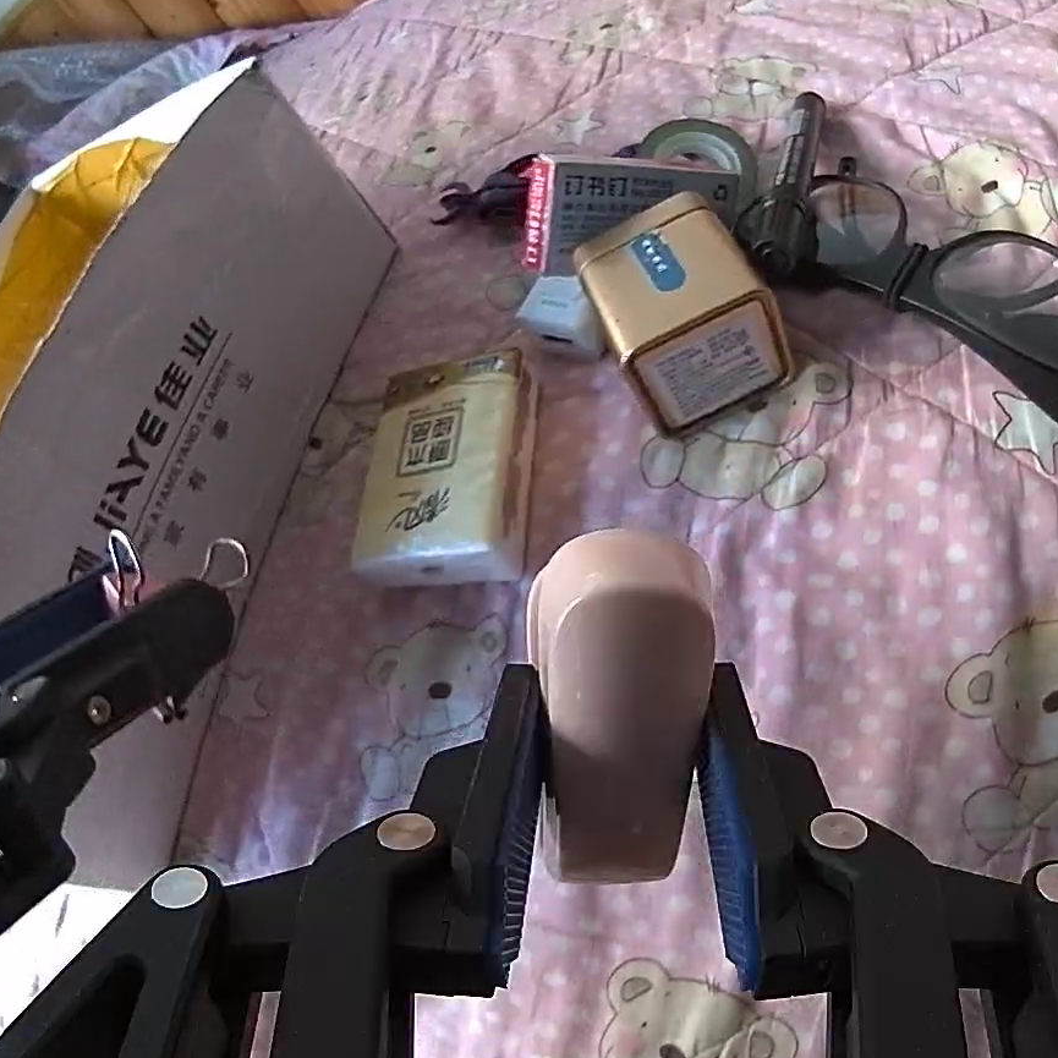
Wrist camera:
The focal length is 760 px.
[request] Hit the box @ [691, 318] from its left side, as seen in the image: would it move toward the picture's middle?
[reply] No.
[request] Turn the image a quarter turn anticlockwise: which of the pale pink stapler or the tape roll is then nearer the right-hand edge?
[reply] The pale pink stapler.
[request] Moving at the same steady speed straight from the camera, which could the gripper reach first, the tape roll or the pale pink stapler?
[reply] The pale pink stapler.
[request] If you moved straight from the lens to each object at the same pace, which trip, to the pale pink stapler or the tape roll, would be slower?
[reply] The tape roll.
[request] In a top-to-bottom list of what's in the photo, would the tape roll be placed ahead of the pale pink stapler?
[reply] Yes.
